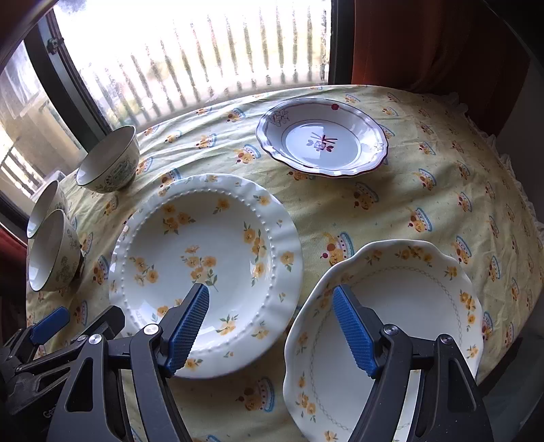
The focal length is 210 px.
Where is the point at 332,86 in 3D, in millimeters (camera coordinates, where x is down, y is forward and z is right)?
(-311, 349, 130)

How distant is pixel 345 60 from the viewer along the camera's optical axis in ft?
1.312

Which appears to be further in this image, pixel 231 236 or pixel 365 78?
pixel 365 78

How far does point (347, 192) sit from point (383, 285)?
0.111 meters

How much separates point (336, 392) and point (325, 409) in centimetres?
1.9

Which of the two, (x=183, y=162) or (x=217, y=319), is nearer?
(x=217, y=319)

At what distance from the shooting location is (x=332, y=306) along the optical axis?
16.1 cm

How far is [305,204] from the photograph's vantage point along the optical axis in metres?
0.227

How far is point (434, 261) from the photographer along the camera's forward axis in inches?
6.15

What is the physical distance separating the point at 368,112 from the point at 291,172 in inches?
8.63

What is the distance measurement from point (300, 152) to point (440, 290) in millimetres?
233

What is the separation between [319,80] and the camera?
1.642 meters

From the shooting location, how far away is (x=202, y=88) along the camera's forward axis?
1522 mm

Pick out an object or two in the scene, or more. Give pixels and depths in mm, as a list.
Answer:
- scalloped yellow-flower plate (408, 306): 161 mm
- beaded plate (204, 258): 202 mm

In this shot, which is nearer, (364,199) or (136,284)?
(136,284)

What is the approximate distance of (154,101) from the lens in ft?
4.856

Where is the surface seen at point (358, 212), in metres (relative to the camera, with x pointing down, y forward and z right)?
(-0.023, 0.216, 0.098)

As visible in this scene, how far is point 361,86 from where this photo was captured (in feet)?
1.132
